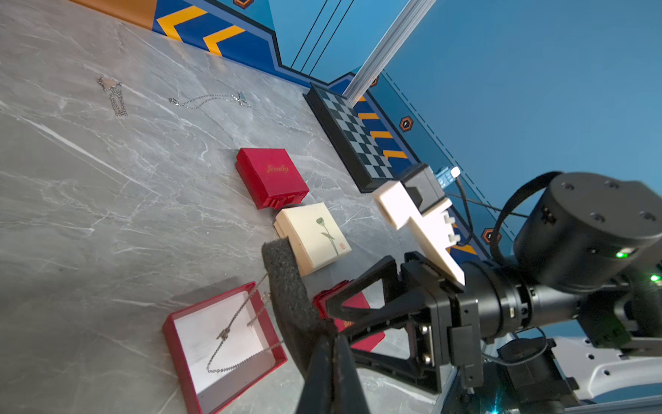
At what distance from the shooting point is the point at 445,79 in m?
0.708

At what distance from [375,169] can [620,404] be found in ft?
2.278

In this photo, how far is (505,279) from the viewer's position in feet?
0.667

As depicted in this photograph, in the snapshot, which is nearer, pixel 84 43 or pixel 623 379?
pixel 623 379

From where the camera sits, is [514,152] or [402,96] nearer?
[514,152]

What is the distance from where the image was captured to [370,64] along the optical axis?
2.701ft

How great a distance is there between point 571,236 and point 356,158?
459mm

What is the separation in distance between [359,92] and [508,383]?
2.669 ft

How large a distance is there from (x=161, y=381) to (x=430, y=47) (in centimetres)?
88.3

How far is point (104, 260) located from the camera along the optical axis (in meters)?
0.226

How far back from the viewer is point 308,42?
66.3 cm

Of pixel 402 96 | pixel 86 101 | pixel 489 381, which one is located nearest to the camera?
pixel 86 101

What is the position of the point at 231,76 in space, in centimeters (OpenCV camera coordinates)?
(-20.5, -25.2, 51.7)

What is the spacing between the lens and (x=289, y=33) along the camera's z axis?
618mm

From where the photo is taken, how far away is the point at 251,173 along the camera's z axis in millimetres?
358

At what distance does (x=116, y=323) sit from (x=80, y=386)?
41mm

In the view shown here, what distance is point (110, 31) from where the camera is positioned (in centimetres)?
38.0

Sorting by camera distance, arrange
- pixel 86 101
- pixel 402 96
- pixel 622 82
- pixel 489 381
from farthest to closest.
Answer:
1. pixel 402 96
2. pixel 622 82
3. pixel 489 381
4. pixel 86 101

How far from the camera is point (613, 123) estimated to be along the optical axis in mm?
505

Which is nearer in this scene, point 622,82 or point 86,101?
point 86,101

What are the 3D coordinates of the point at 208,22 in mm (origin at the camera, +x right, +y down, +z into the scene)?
(-249, -350, 509)

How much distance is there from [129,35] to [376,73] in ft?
2.153

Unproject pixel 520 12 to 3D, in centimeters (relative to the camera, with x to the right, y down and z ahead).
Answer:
(44.8, -43.0, 58.6)
